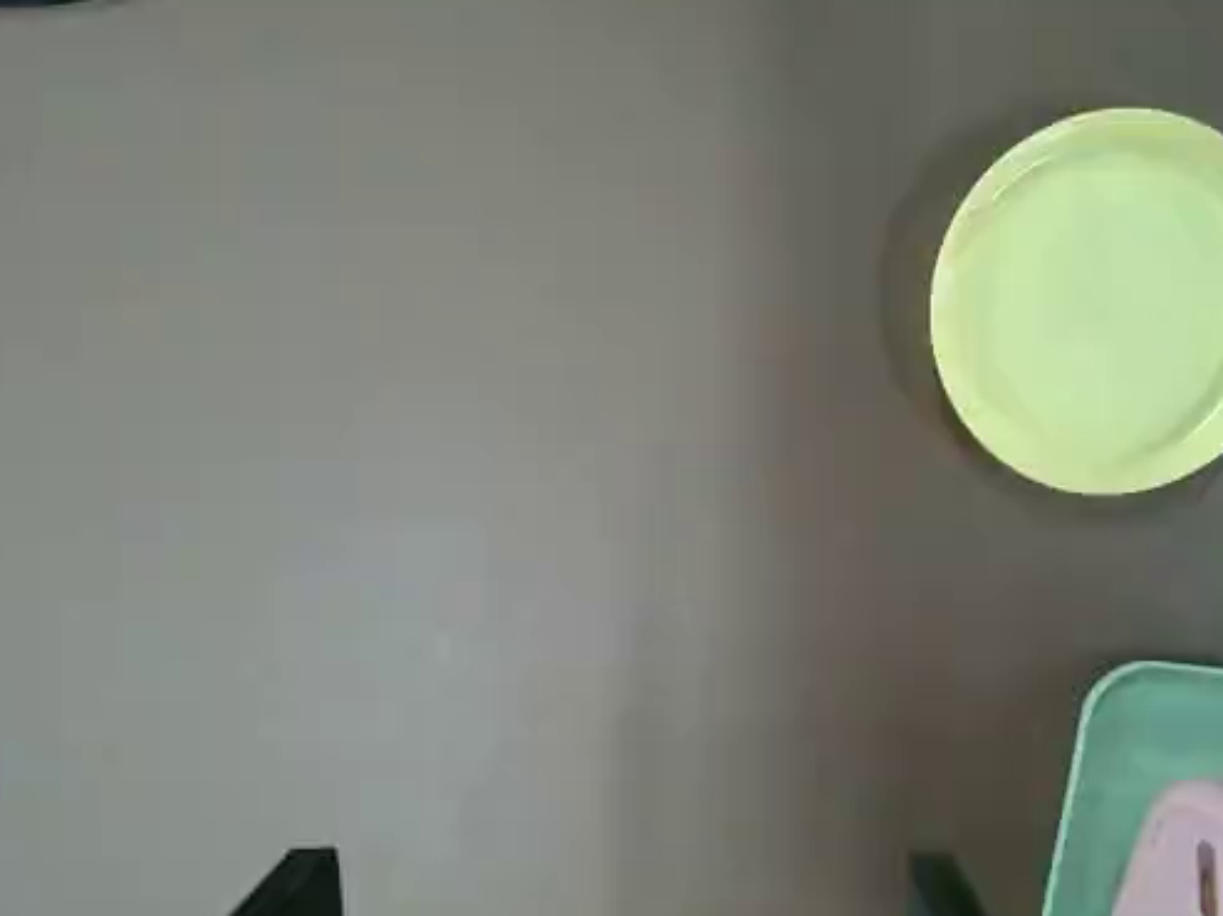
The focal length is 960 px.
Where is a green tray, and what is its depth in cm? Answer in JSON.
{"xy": [1162, 721], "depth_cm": 52.3}
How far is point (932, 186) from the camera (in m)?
0.479
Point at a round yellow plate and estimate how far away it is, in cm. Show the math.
Pixel: (1117, 271)
Endpoints: (1117, 110), (1117, 493)
Size in the image = 493 − 110 = 383 px
Real size ≈ 18.7 cm
Depth = focal length × real size / size in the image = 960 × 18.7 / 383 = 46.9 cm
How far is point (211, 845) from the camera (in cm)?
52.8
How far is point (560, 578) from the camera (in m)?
0.507
